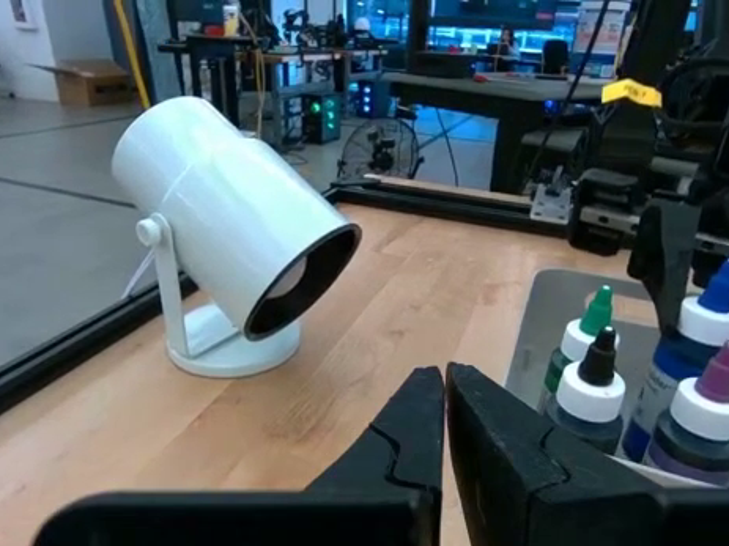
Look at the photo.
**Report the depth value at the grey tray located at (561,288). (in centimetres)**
About 38.6 cm.

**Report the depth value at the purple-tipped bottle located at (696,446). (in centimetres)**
About 22.1 cm.

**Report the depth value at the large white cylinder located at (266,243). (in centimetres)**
About 31.6 cm.

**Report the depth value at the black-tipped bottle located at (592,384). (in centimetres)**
About 22.9 cm.

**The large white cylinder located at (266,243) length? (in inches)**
About 6.8 in.

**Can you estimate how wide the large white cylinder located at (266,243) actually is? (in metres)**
About 0.098 m.

